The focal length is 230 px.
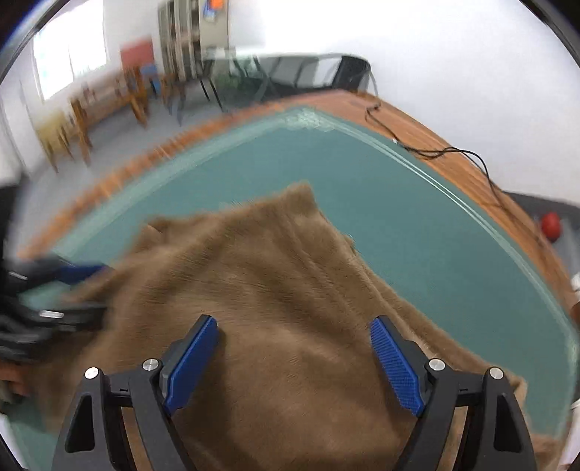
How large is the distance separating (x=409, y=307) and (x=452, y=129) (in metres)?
1.713

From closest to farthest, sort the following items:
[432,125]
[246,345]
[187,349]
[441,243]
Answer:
[187,349], [246,345], [441,243], [432,125]

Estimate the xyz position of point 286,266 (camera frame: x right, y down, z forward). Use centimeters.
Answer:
(-0.2, 1.9, 13.9)

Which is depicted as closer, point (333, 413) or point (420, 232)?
point (333, 413)

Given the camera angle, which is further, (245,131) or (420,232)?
(245,131)

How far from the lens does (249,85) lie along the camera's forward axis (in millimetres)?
1916

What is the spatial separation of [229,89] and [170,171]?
99.83 inches

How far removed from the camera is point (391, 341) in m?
0.082

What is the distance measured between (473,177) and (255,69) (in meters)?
2.123

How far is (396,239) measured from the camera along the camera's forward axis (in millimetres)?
209

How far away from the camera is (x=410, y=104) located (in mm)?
1349

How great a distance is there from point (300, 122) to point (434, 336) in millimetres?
350

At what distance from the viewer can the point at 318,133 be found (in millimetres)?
329

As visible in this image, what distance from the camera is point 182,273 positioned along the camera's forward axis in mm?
131

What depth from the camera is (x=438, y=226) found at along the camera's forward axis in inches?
8.88

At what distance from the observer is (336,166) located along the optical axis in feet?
0.900

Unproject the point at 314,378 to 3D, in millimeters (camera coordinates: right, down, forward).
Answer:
(13, 74, 103)

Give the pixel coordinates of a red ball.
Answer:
[551,224]
